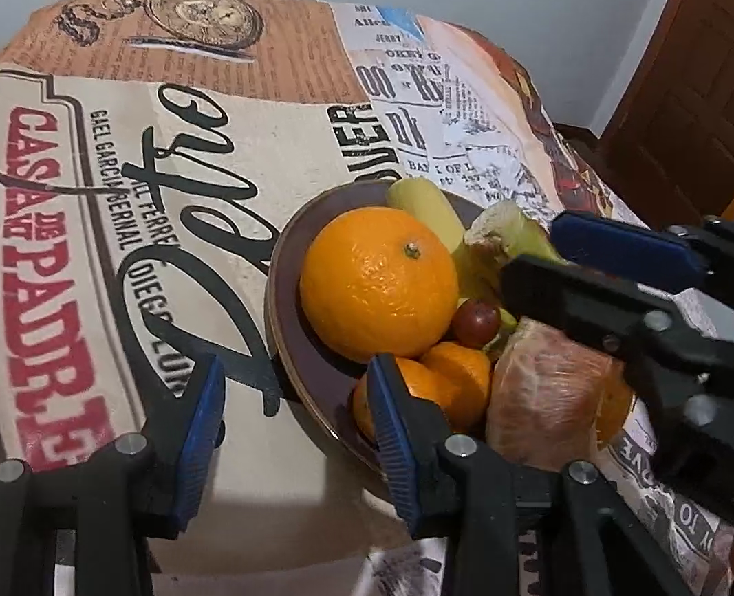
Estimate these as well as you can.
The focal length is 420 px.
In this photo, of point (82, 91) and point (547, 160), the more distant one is point (547, 160).
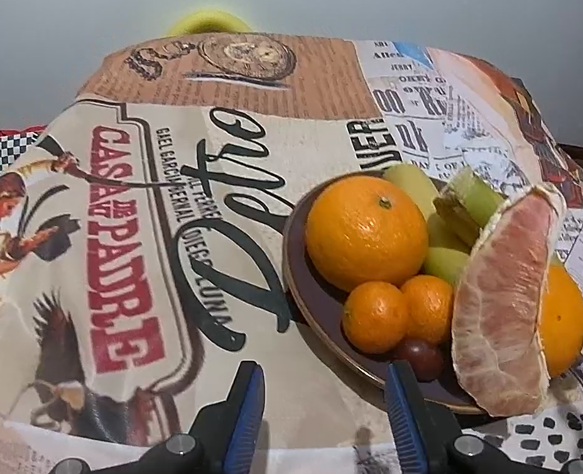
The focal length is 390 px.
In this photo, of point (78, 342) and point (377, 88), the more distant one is point (377, 88).
